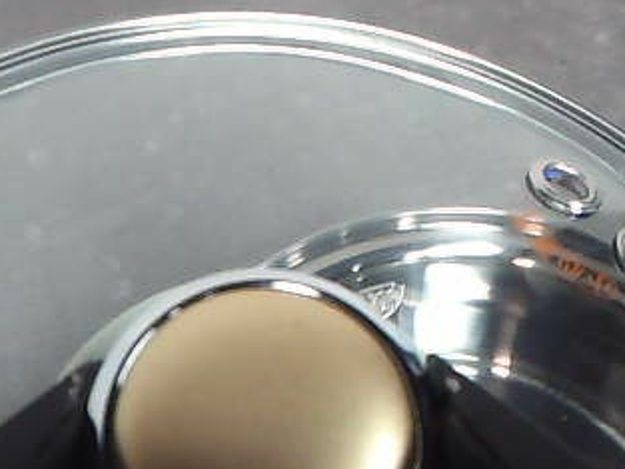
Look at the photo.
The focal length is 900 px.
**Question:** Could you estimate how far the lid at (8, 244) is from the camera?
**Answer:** 209 mm

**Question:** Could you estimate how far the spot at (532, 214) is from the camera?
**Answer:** 186 mm

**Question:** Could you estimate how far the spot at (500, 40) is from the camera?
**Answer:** 704 mm

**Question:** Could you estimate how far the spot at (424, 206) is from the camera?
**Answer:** 201 mm

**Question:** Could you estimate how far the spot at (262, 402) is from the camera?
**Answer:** 108 mm

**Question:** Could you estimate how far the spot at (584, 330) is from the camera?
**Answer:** 177 mm

